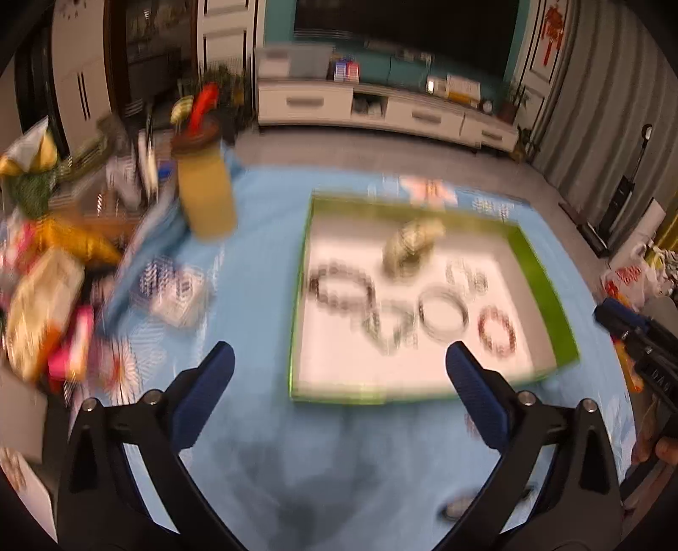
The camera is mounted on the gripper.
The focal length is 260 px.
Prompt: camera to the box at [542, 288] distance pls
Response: approximately 236 mm

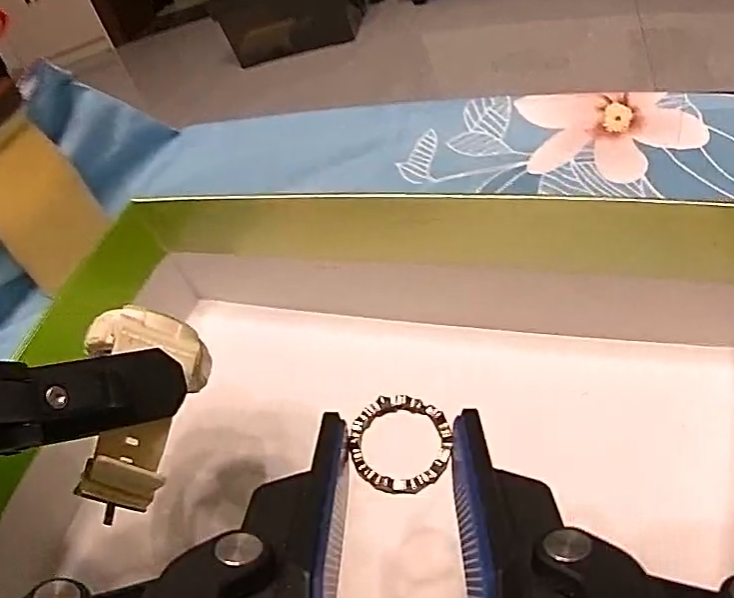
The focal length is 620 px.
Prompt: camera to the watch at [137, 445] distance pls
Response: approximately 154 mm

